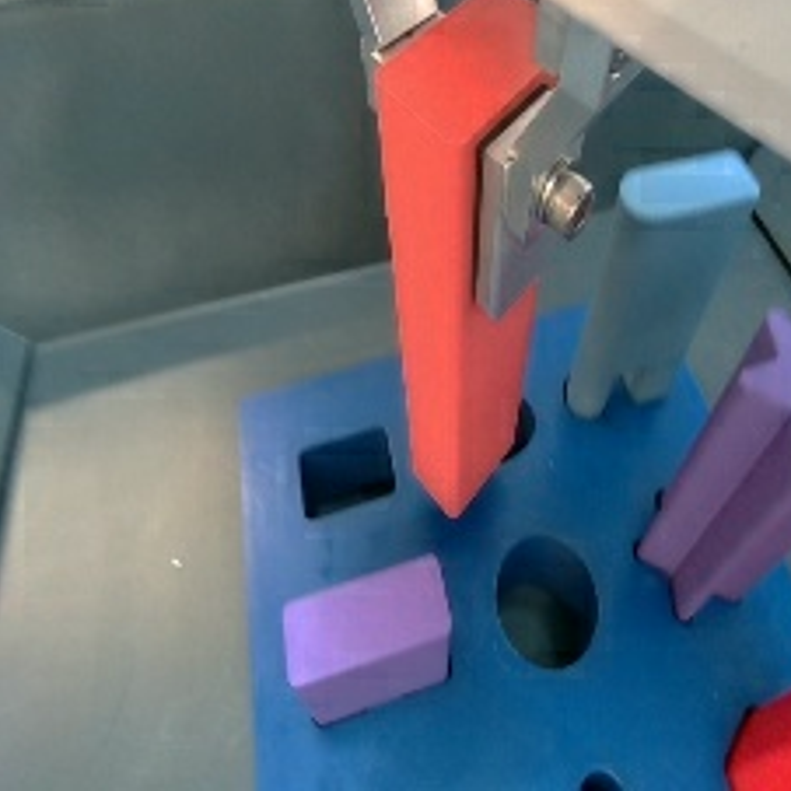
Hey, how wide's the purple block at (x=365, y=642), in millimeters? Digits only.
52
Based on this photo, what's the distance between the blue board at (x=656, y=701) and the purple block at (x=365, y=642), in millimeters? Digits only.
121
